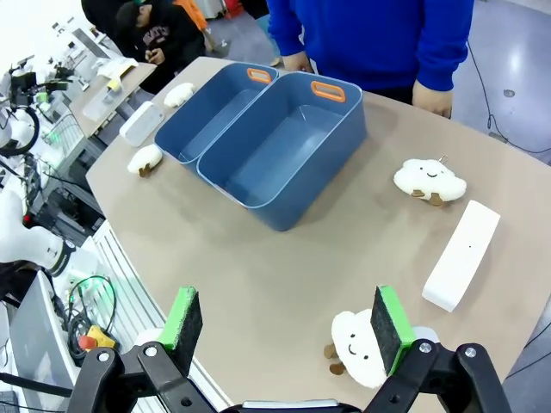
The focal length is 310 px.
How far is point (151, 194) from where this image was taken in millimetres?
716

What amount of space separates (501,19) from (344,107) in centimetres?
254.0

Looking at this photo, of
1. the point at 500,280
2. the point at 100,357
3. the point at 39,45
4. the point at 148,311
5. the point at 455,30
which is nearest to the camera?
the point at 100,357

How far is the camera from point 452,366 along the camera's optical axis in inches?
3.19

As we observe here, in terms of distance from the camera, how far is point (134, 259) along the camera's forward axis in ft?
2.071

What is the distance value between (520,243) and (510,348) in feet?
0.488

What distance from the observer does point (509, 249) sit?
35.1cm

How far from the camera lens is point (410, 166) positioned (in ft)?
1.407

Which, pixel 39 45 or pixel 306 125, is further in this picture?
pixel 39 45

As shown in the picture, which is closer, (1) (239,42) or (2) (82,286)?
(2) (82,286)

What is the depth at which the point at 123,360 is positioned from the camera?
0.288 feet

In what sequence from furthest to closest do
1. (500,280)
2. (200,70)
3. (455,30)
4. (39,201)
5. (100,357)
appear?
(39,201)
(200,70)
(455,30)
(500,280)
(100,357)

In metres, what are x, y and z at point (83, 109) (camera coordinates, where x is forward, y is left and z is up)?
(1.790, 1.336, 0.712)

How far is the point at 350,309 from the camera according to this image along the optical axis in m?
0.411

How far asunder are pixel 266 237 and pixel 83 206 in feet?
7.422

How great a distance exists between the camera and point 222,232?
0.567 meters

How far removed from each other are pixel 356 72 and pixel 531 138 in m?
1.311

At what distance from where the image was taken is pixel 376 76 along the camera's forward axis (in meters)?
0.622

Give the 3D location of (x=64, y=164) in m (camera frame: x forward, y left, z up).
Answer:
(1.632, 1.334, 0.301)

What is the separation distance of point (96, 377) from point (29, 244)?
865 millimetres

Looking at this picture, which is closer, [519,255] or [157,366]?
[157,366]

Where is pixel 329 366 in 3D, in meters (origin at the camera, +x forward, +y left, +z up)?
(0.382, -0.071, -0.206)

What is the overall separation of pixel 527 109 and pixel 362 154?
5.178 ft
